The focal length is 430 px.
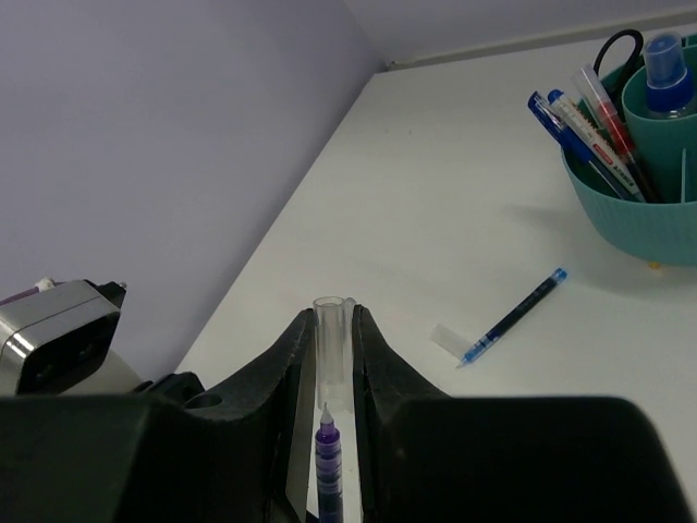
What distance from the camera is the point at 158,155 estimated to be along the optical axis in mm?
603

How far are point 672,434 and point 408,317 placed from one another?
0.229m

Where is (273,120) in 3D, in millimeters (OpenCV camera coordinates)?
(-124, -233, 696)

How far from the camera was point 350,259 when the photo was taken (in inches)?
21.30

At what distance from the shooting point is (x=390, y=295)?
468 millimetres

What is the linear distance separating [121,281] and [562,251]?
56.3 cm

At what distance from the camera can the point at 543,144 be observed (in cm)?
45.0

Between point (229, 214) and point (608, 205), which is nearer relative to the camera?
point (608, 205)

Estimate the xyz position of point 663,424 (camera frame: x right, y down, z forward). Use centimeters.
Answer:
(19.9, 10.1, 27.0)

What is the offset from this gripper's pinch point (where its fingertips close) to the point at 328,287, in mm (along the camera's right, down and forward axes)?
(-23, 9, 390)

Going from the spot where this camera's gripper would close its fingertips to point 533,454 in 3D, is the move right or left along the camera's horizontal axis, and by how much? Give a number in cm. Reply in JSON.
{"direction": "right", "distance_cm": 1.9}

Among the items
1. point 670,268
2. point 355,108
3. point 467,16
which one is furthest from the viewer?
point 355,108

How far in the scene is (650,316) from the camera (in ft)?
1.004

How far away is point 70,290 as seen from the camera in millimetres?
172

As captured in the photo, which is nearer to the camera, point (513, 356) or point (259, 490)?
point (259, 490)

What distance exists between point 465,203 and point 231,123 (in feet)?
1.270

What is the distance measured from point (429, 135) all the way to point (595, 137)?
302mm

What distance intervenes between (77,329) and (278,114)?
598mm

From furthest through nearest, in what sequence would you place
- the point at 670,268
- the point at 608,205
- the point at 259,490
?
the point at 670,268 → the point at 608,205 → the point at 259,490

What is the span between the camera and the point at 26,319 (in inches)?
6.04

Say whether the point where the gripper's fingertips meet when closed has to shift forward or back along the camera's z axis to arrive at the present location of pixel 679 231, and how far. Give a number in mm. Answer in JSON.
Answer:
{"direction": "forward", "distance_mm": 112}

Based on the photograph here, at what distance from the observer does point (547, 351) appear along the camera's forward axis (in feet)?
1.107

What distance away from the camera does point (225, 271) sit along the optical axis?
2.305ft

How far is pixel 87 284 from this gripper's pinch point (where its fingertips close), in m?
0.110

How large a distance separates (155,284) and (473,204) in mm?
467

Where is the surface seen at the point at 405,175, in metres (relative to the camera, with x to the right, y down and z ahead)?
(0.072, -0.115, 0.562)

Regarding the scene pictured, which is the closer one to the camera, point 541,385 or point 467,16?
point 541,385
